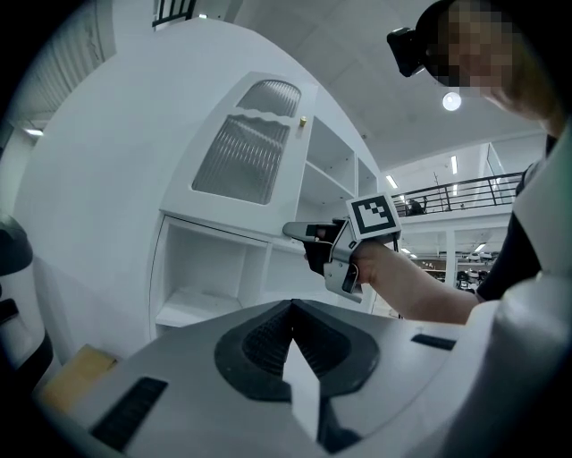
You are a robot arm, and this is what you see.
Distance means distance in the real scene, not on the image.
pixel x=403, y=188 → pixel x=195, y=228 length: 6.803 metres.
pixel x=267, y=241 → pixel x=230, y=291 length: 0.326 metres.
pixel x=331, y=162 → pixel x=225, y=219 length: 0.804 metres.
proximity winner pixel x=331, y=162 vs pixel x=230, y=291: Pixel x=230, y=291.
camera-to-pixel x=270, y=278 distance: 0.618 metres.
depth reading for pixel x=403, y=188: 4.511 metres.
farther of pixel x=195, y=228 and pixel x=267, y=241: Pixel x=267, y=241.
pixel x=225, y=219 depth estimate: 0.248 metres.
